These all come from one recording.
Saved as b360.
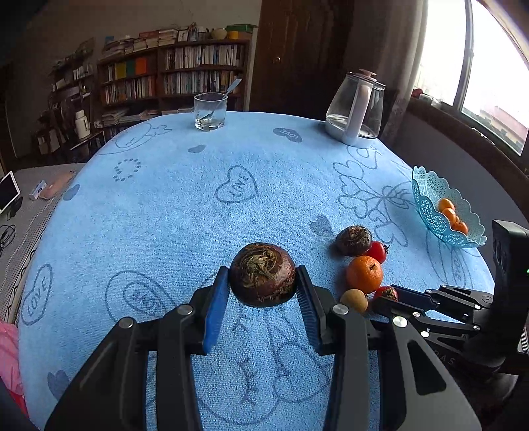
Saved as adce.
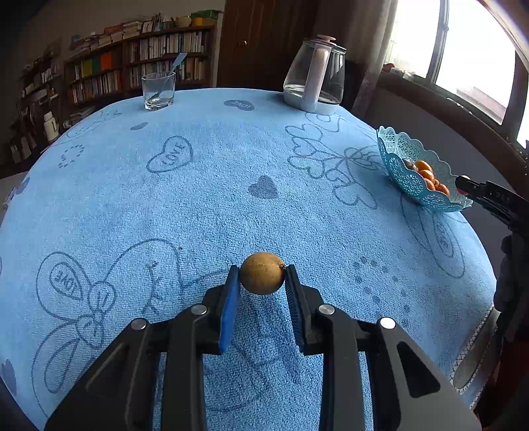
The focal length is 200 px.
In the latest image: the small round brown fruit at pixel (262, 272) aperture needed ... 1.0 inches
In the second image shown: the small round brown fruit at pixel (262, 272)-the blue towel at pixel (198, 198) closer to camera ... The small round brown fruit
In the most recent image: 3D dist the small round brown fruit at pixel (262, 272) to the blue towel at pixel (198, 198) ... 4.3 inches
